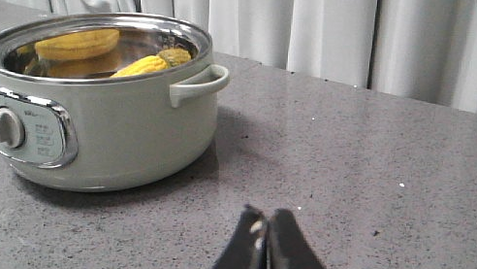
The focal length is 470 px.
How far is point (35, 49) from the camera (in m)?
0.554
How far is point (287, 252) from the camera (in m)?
0.092
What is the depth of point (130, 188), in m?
0.508
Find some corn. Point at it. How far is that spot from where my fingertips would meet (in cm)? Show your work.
Where the fingertips would meet: pixel (271, 242), depth ≈ 11.7 cm
Corn: pixel (86, 45), depth ≈ 60.6 cm
Ahead = object depth - fingertip depth = 60.6 - 11.7 = 48.9 cm
Right of the fingertips ≈ -23.1 cm
Down from the fingertips ≈ -11.8 cm
Straight-line distance = √(ahead² + right² + down²) = √(48.9² + (-23.1)² + (-11.8)²) = 55.4 cm
